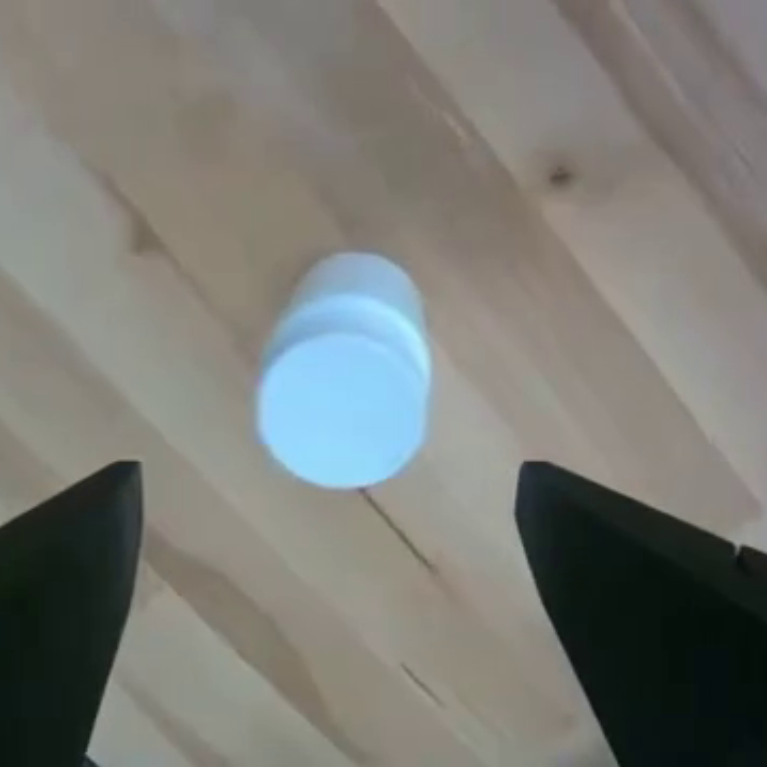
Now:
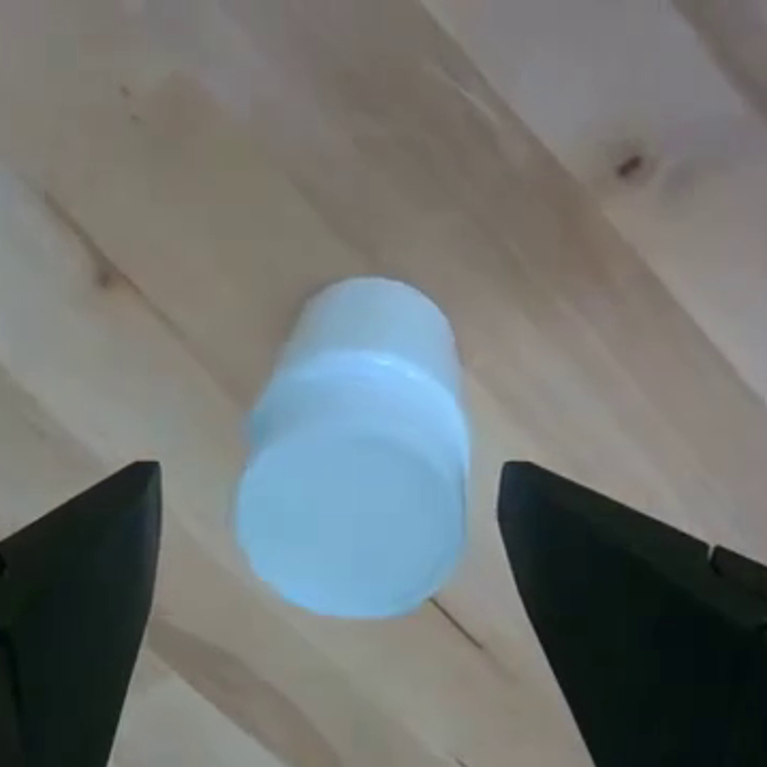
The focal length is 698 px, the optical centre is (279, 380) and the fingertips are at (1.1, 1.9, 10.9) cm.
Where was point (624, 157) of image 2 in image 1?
[555, 168]
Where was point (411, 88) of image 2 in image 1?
[395, 104]
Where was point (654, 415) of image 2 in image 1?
[574, 375]
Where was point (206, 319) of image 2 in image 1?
[223, 282]
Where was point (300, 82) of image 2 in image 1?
[307, 92]
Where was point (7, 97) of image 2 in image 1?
[73, 90]
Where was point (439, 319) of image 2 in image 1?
[411, 288]
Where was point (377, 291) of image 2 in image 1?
[362, 261]
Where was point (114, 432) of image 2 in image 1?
[139, 375]
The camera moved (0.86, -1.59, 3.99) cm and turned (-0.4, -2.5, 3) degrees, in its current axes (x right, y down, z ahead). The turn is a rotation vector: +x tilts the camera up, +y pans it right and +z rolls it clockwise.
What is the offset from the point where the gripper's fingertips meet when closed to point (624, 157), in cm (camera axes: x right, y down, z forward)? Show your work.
Match in image 1: (555, 168)
Lens distortion: small
Without the rotation = (555, 168) rotated by (0.4, 2.5, -3) degrees = (580, 143)
Shift in x = 580 - 624 = -44 px
Pixels from centre = 580 - 279 = 301 px
Depth = (focal length * move right - pixels from centre * move ahead) / shift = (698 * 0.86 - 301 * 3.99) / (-44) = (600.28 - 1200.99) / (-44) = -600.71 / (-44) = 13.7 cm
Right of the camera = (x - centre x) * depth / focal length = (624 - 279) * 13.7 / 698 = 6.8 cm
Down from the camera = (y - centre y) * depth / focal length = (157 - 380) * 13.7 / 698 = -4.4 cm
From the fingertips = (right, down, depth) - fingertips = (6.8, -4.4, 13.7) - (1.1, 1.9, 10.9) = (5.7, -6.3, 2.8) cm
Between the fingers? no
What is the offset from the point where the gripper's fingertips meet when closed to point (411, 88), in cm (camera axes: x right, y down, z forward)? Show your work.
Match in image 1: (395, 104)
Lens distortion: small
Without the rotation = (395, 104) rotated by (0.4, 2.5, -3) degrees = (412, 90)
Shift in y = 90 - 88 = 2 px, too small to triangulate
Depth ≈ 14.2 cm
Right of the camera = (x - centre x) * depth / focal length = (411 - 279) * 14.2 / 698 = 2.7 cm
Down from the camera = (y - centre y) * depth / focal length = (88 - 380) * 14.2 / 698 = -5.9 cm
From the fingertips = (right, down, depth) - fingertips = (2.7, -5.9, 14.2) - (1.1, 1.9, 10.9) = (1.6, -7.8, 3.3) cm
Between the fingers? no
